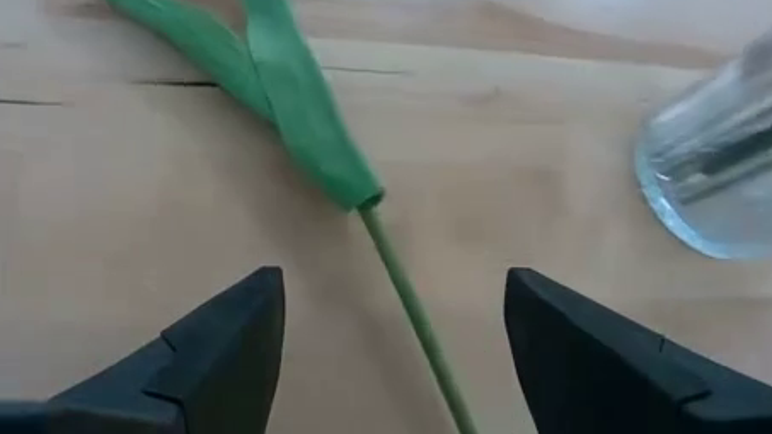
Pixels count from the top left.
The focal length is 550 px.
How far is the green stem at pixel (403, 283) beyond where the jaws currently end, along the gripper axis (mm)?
37
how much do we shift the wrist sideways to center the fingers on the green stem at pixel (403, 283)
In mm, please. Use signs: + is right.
4
